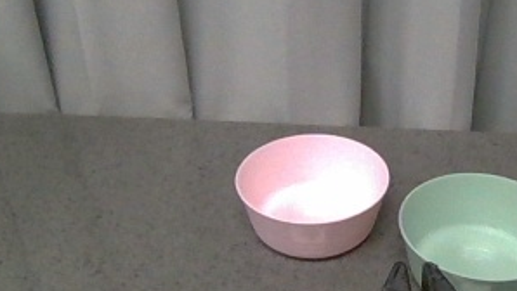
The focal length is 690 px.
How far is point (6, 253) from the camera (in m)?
0.532
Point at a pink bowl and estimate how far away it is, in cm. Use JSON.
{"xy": [309, 187], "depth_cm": 59.6}
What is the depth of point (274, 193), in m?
0.583
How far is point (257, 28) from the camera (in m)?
0.654
